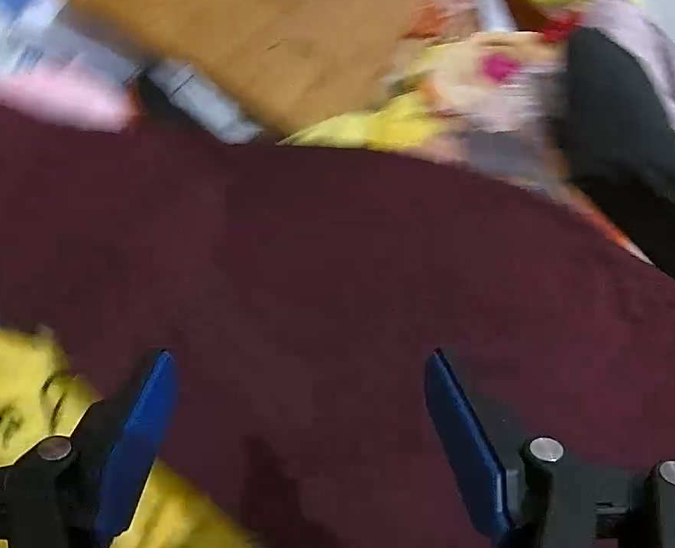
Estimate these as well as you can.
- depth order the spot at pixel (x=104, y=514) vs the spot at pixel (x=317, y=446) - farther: spot at pixel (x=317, y=446)
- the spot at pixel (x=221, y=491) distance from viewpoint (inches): 8
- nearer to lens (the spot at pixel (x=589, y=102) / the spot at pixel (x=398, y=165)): spot at pixel (x=398, y=165)
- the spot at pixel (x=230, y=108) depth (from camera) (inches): 15
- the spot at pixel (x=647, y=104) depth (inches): 12
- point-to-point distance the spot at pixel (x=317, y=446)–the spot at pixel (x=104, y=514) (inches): 6
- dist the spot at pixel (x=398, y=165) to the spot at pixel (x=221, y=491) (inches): 8
